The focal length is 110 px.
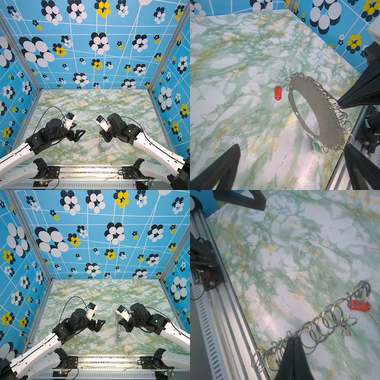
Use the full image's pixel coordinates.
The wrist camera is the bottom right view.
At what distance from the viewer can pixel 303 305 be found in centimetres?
28.3

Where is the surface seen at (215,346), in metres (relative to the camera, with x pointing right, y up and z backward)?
(-0.193, -0.161, -0.319)

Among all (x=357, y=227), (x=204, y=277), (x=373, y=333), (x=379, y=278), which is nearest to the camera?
(x=373, y=333)

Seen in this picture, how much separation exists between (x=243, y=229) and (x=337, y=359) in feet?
1.608

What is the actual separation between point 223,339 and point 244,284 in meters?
0.156

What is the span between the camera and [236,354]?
297mm

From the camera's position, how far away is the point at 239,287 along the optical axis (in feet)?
1.156

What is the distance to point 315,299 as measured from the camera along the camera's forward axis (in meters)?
0.280

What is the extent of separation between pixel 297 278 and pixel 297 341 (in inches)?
9.17

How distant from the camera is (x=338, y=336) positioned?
24.4cm

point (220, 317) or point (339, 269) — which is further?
point (220, 317)

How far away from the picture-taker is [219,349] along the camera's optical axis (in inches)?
12.35

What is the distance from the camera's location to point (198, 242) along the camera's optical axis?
82 mm

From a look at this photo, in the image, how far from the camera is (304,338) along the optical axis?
263mm

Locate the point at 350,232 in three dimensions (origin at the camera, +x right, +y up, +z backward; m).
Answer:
(0.197, 0.148, -0.303)

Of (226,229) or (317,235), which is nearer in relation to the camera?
(317,235)

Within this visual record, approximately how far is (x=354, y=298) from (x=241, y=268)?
349 mm
